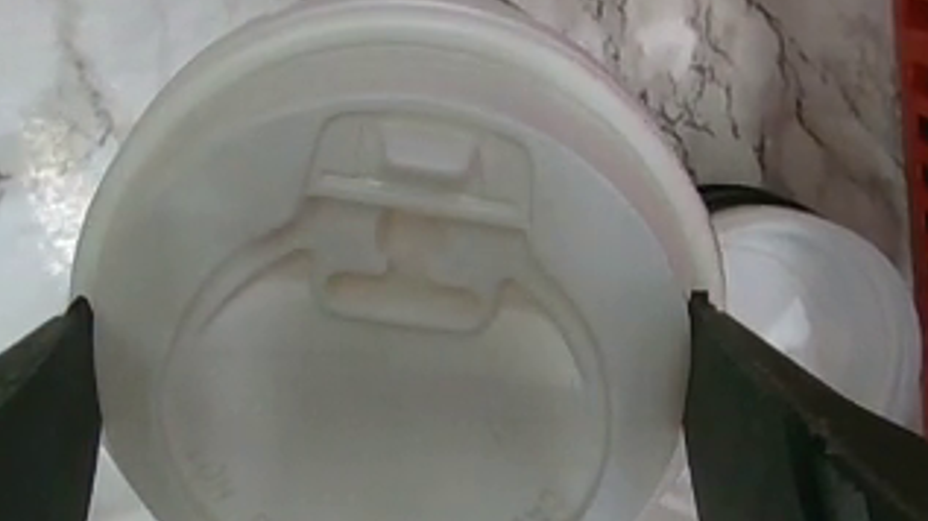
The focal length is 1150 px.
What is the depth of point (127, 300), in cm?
14.2
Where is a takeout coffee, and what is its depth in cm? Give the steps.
Location: (390, 358)
Edges: (129, 140), (663, 474)
Size in pixels = √((663 − 129)² + (474 − 140)²) = 630 px
True size ≈ 8.0 cm
Depth = focal length × true size ÷ size in pixels = 1150 × 8.0 ÷ 630 = 14.6 cm
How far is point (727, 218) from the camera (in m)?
0.301
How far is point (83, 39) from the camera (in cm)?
31.7
